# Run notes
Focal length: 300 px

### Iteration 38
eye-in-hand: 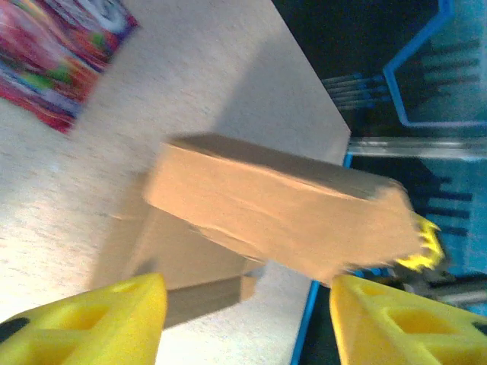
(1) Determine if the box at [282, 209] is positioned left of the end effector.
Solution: No.
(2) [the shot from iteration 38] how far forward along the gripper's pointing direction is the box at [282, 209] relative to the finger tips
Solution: 8.8 cm.

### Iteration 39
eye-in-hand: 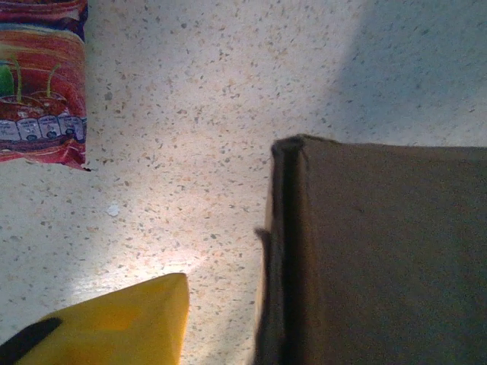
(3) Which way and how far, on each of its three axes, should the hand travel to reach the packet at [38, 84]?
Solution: 9.7 cm to the left, 5.2 cm up, 7.1 cm forward.
